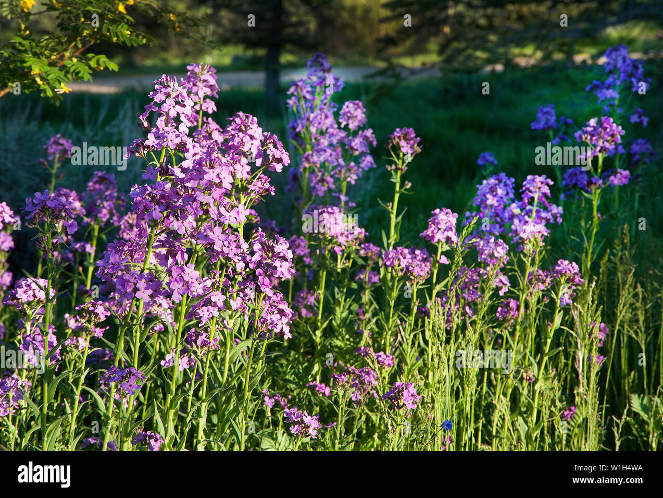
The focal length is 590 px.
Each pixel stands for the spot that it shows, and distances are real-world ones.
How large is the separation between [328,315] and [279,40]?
10.7 m

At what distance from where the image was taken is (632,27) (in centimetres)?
744

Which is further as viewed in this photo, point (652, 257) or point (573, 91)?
point (573, 91)

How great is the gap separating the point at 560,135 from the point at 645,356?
185 centimetres

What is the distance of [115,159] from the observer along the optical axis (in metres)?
5.74

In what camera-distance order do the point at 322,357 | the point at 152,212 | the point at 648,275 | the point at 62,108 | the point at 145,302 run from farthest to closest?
the point at 62,108 → the point at 648,275 → the point at 322,357 → the point at 145,302 → the point at 152,212

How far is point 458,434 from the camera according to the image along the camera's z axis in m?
2.98

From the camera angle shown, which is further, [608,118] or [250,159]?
[608,118]

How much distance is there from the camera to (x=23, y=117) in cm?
619

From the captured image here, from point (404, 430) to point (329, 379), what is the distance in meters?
0.64

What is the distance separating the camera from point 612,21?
22.6 feet

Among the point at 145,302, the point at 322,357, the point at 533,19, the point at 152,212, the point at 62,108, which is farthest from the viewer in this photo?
the point at 62,108

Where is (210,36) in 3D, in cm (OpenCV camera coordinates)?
(-107, -188, 523)

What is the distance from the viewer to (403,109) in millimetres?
12269

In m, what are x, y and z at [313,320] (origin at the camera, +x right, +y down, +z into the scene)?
(-0.10, 0.41, 3.38)

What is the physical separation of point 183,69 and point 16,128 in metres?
17.2

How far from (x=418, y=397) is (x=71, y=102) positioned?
1323 centimetres

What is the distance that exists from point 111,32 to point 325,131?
4.45ft

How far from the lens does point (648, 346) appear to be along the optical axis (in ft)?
12.5

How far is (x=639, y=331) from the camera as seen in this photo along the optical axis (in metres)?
3.18

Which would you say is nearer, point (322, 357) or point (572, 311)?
point (572, 311)

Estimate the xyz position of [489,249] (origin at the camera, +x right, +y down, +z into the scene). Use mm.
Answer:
(806, 0, 3015)

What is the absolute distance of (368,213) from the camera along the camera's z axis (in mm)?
5864
